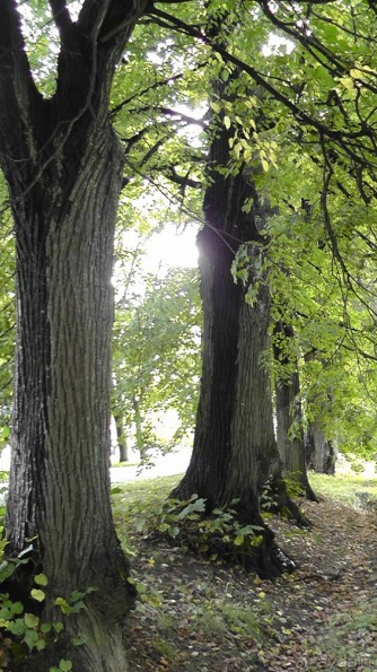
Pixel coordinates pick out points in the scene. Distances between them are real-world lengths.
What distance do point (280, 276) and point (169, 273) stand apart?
24.5 ft

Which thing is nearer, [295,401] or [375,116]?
[375,116]

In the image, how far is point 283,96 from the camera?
15.0 feet

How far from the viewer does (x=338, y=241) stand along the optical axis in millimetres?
5076

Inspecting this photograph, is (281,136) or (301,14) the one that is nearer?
(301,14)

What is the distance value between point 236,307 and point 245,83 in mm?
3574

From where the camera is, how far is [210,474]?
787 centimetres

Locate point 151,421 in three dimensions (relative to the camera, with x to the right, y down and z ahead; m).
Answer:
(-0.70, 1.64, 11.82)

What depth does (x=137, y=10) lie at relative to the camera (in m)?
3.99

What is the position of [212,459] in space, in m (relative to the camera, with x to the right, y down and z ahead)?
(0.31, 1.58, 7.91)

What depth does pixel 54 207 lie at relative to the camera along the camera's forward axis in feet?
13.6

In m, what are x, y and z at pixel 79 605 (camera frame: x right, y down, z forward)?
(-0.70, 1.72, 3.94)

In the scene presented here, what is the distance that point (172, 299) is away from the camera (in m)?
12.0

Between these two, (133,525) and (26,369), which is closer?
(26,369)

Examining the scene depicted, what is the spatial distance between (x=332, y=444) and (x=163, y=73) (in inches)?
681

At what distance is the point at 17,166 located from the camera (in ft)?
13.6

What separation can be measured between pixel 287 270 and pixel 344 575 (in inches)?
178

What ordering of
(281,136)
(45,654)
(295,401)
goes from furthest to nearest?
1. (295,401)
2. (281,136)
3. (45,654)

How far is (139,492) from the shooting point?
468 inches

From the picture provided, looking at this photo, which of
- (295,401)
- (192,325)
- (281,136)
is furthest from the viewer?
(192,325)

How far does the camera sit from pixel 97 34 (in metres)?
3.97

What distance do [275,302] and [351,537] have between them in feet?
15.4

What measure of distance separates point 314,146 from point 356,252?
0.89 m
